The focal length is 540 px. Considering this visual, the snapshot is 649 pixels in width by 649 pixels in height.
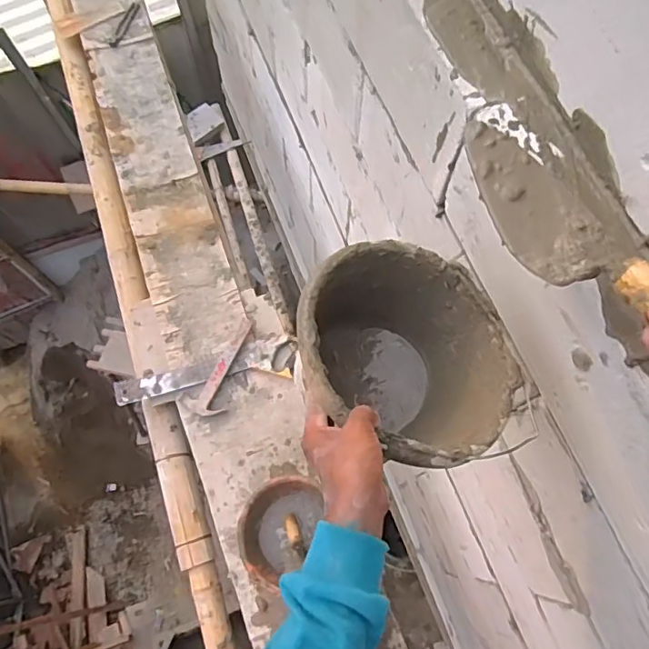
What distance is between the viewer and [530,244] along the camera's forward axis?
468 mm

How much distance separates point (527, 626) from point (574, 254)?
94.7cm

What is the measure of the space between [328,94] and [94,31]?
1058mm

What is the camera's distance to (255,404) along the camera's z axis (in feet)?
4.624

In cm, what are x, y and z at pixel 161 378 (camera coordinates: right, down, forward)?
(-42.9, 14.2, 142.1)

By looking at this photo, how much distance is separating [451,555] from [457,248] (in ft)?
3.519

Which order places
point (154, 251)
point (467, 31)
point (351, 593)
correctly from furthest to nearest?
point (154, 251) → point (467, 31) → point (351, 593)

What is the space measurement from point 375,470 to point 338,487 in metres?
0.036

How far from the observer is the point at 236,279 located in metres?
1.521

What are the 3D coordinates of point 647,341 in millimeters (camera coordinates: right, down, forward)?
(241, 13, 403)

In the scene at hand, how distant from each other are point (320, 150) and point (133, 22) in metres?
0.919

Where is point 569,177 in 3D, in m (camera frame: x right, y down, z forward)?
(0.267, -0.160, 0.589)

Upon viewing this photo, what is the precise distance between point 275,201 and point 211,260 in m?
1.028

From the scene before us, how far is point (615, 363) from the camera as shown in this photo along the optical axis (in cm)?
53.4

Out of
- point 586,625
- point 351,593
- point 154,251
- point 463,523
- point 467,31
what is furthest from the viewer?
point 154,251

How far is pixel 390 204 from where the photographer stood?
101.7cm

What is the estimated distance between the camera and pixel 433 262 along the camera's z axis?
0.610 m

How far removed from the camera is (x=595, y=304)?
53.6 centimetres

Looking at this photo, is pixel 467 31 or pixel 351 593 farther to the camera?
pixel 467 31

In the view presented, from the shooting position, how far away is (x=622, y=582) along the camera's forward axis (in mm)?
664

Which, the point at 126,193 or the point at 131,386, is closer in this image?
the point at 131,386

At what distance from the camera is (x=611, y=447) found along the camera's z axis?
593 millimetres

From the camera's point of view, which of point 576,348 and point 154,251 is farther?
point 154,251
